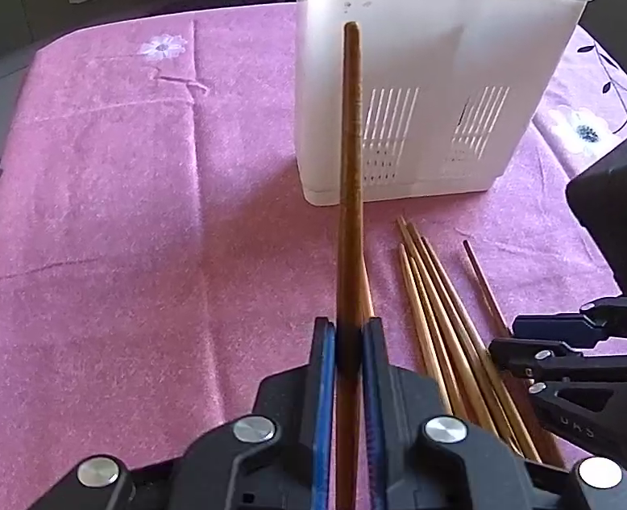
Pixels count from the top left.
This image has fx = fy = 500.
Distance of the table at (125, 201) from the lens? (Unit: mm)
302mm, roughly.
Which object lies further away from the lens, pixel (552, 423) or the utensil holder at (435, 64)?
The utensil holder at (435, 64) lies farther out.
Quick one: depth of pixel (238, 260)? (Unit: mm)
Looks like 283mm.
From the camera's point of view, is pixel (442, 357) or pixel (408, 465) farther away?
Pixel (442, 357), by depth.
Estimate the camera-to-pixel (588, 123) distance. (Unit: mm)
I'd say 372mm.
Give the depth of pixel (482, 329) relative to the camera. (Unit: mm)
About 266mm.
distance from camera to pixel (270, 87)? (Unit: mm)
367mm.
